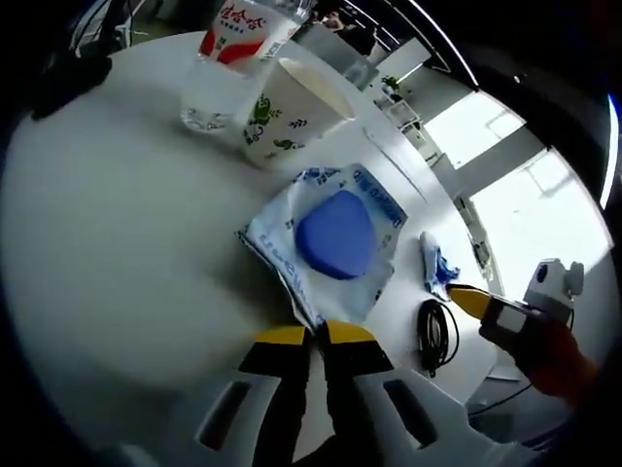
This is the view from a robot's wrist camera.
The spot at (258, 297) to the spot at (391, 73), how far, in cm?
639.9 centimeters

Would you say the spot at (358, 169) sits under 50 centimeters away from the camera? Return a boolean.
true

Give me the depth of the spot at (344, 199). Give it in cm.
19.2 centimeters

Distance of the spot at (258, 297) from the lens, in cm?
11.6 centimeters

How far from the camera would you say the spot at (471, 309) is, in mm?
156 millimeters

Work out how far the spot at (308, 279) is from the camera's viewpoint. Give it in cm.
13.6 centimeters

